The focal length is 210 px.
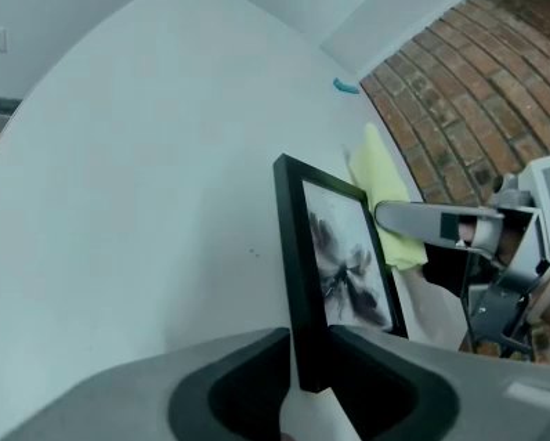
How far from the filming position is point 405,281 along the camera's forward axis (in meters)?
0.203

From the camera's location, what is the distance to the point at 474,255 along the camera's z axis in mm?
133

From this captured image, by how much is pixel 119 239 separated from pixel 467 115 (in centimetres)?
63.0

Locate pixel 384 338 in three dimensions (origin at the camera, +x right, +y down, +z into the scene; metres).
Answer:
(0.049, 0.055, 0.079)

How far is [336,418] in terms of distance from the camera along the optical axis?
0.300 feet

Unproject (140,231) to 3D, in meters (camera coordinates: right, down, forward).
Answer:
(-0.060, 0.004, 0.087)

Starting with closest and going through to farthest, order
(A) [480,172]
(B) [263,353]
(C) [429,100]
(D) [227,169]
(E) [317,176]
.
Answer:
(B) [263,353] < (D) [227,169] < (E) [317,176] < (A) [480,172] < (C) [429,100]

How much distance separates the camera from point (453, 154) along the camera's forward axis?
0.368 m

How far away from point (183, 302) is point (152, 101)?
0.123 metres

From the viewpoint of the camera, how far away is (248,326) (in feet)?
0.309

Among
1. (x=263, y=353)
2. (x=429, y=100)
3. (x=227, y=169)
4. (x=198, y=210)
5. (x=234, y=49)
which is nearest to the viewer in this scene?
(x=263, y=353)

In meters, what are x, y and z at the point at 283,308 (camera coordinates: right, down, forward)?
(0.004, 0.049, 0.109)

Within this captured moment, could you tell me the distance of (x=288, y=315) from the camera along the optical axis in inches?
4.27

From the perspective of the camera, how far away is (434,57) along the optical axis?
0.402 meters

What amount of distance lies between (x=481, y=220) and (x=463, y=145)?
1.351 ft

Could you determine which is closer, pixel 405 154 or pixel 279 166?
pixel 279 166

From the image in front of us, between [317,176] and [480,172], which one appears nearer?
[317,176]

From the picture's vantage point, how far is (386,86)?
0.534 meters

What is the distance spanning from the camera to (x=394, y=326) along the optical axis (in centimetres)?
14.1

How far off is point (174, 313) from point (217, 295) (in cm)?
2.1

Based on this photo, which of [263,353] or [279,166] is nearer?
[263,353]

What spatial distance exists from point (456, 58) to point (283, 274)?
70.5cm

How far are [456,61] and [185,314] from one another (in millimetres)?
744
